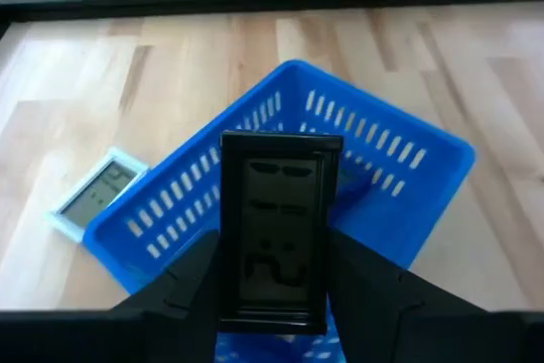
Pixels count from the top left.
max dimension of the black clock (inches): 2.2
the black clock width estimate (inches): 1.1
